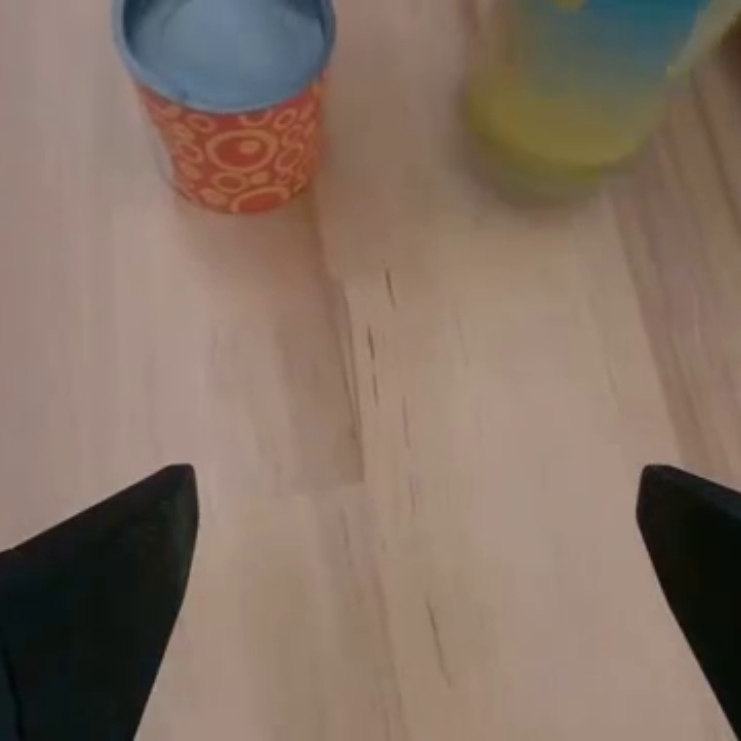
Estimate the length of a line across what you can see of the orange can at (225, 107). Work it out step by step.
Actual span ≈ 5.3 cm
Edge pixels: (145, 107), (322, 107)
Apparent span = 322 − 145 = 177 px
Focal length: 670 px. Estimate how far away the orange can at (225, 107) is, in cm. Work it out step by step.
Distance = focal length × actual span / apparent span = 670 × 5.3 / 177 = 20.1 cm
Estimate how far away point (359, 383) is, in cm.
22.8
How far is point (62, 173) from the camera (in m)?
0.239
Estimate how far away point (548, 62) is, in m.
0.199
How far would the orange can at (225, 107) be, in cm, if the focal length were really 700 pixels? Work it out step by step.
Distance = focal length × actual span / apparent span = 700 × 5.3 / 177 = 21.0 cm
